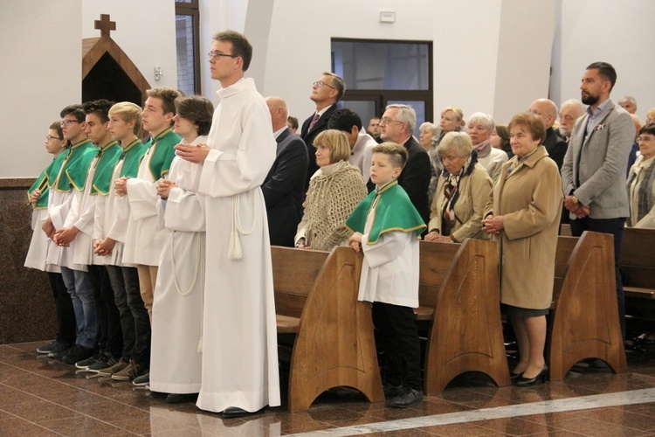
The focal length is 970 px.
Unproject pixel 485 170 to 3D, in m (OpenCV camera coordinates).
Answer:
(0.93, -0.28, 5.72)

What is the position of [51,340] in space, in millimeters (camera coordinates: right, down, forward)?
(-2057, 907, 7211)

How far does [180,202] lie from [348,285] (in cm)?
96

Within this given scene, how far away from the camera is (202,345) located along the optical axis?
15.9 feet

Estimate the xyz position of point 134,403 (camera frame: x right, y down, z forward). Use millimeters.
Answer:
(-1004, 959, 5031)

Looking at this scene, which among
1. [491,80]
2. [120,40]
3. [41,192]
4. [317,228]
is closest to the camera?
[317,228]

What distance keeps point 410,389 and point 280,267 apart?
1.02 meters

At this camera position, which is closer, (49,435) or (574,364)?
(49,435)

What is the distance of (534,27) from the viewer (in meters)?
8.69

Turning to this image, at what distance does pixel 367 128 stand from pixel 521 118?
9.41 metres

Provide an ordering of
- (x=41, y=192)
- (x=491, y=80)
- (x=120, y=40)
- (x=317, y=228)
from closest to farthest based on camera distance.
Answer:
(x=317, y=228) < (x=41, y=192) < (x=491, y=80) < (x=120, y=40)

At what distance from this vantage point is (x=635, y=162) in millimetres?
7445

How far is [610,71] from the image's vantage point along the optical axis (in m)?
5.97

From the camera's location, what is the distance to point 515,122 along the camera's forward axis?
17.6 feet

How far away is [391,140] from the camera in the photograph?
595 cm

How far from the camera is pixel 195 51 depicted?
45.3ft

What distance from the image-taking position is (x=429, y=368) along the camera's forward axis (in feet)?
16.7

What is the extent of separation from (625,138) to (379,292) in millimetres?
1999

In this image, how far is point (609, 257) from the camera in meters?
5.64

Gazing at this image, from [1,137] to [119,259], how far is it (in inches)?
79.5

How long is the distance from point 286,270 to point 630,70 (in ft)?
31.9

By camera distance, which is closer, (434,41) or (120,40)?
(434,41)
